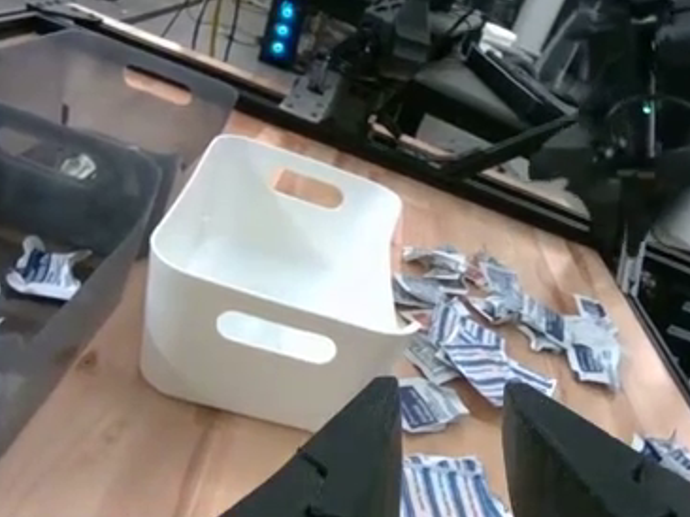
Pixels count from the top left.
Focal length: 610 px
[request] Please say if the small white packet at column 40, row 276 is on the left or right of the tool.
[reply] Looks like left.
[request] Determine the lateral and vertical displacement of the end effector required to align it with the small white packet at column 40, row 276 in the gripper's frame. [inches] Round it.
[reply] Shift 8 inches to the left and 2 inches down.
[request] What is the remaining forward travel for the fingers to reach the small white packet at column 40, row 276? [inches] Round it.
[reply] Roughly 9 inches.
